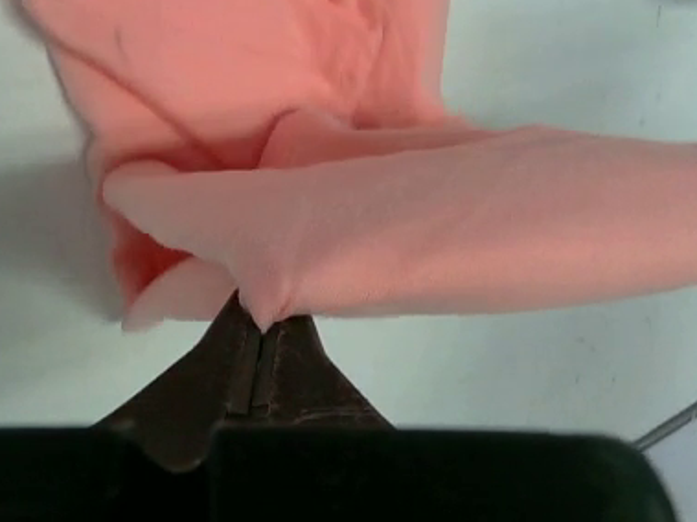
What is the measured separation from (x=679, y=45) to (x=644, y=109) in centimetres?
4.9

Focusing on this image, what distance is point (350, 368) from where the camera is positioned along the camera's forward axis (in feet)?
1.347

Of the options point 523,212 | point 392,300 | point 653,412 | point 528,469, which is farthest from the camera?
point 653,412

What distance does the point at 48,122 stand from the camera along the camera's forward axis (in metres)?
0.264

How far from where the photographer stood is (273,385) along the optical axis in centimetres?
9.4

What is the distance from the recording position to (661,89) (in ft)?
1.621

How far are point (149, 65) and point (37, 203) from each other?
7.0 cm

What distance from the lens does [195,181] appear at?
222 mm

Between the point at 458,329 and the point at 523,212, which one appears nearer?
the point at 523,212

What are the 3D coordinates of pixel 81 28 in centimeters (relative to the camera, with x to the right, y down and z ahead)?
(-9.4, -8.2, 24.4)

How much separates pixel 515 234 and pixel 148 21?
16.4 cm

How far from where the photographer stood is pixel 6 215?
26.7cm

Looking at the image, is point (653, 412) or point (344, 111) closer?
point (344, 111)

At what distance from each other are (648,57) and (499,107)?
0.445 feet

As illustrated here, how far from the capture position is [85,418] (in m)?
0.320

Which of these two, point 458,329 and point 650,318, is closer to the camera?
point 458,329

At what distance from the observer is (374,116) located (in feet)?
1.073

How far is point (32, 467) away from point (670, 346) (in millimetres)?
669

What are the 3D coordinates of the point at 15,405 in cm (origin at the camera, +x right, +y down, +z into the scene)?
(-14.1, 6.1, 29.8)

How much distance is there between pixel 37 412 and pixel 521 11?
315 mm

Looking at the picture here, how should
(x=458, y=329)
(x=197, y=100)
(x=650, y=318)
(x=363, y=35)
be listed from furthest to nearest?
1. (x=650, y=318)
2. (x=458, y=329)
3. (x=363, y=35)
4. (x=197, y=100)

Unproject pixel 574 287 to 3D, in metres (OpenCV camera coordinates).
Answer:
(0.055, 0.006, 0.180)

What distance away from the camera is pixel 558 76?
0.427 m
